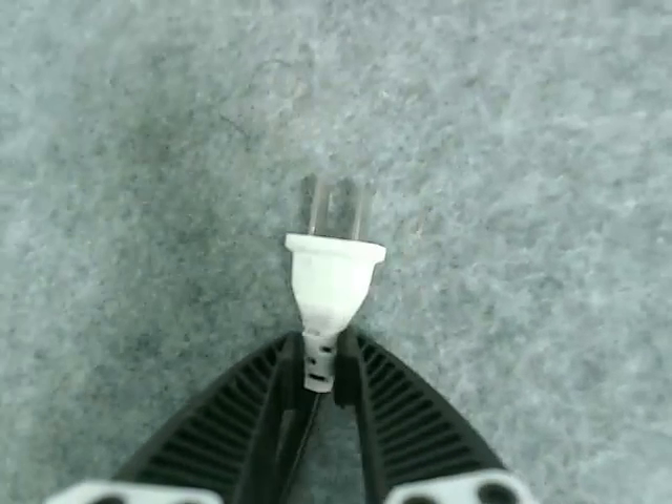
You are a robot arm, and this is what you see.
**Question:** Estimate the distance between the camera and the prongs @ (315, 213). (in inches) Answer in a sentence.
**Answer:** The prongs @ (315, 213) have a depth from the camera of 5.6 inches.

**Question:** How far does the white two-prong plug @ (334, 275) lie from the point of view of this shot? (in inches) Answer in a sentence.
**Answer:** The distance between the lens and the white two-prong plug @ (334, 275) is 5.2 inches.

**Question:** If you measured from the camera, would point (259, 22) or point (643, 210) be closer? Answer in a sentence.
**Answer:** Of point (259, 22) and point (643, 210), the lower depth value goes to point (643, 210).

